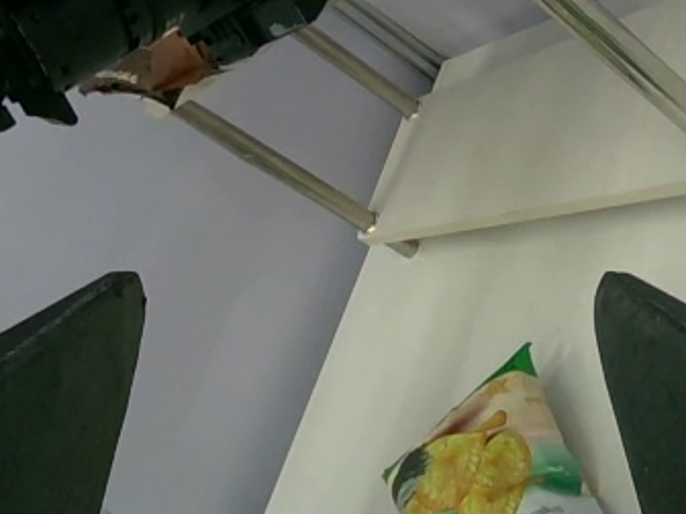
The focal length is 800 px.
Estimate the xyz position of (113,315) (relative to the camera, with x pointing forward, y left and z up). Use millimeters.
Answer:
(135, 38, -9)

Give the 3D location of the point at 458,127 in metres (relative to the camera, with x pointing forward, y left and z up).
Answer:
(0.868, -0.127, 0.143)

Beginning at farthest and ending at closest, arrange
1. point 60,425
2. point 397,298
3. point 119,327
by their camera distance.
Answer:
point 397,298 → point 119,327 → point 60,425

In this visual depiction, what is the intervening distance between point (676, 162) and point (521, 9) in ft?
1.46

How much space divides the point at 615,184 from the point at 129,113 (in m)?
0.57

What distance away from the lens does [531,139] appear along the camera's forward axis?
2.435 feet

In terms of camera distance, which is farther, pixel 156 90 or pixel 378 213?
pixel 378 213

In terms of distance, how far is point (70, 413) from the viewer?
0.386 feet

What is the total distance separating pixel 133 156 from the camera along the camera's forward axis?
0.94 meters

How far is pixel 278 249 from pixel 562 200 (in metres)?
0.45

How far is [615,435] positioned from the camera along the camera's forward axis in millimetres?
600

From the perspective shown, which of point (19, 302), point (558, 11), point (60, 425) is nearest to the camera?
point (60, 425)

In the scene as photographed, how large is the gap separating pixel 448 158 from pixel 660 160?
0.29 metres

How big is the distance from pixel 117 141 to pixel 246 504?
46.1 cm

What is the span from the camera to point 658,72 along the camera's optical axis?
49.0 cm

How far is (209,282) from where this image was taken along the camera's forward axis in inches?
38.58

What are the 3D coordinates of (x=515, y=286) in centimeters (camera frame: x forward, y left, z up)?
(77.2, -16.7, -2.8)

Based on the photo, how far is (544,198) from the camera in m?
0.69

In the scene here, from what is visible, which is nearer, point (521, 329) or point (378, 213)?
point (521, 329)

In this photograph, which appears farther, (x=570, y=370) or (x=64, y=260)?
(x=64, y=260)

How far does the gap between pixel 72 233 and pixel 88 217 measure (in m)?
0.03

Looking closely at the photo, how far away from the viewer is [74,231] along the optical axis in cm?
90.2

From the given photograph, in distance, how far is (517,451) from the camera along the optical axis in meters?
0.58
